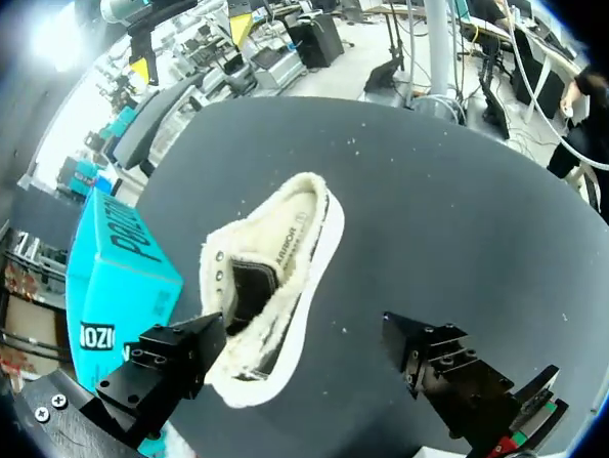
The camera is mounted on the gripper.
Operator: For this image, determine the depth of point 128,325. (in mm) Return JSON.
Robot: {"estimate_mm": 222}
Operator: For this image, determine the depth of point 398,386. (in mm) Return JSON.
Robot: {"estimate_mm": 156}
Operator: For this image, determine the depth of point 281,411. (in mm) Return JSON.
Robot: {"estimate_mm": 183}
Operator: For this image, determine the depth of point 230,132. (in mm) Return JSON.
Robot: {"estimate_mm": 419}
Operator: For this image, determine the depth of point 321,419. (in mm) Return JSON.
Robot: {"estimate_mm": 166}
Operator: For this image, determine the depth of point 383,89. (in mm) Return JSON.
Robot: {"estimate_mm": 886}
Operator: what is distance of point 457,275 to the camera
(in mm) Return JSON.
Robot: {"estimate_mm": 177}
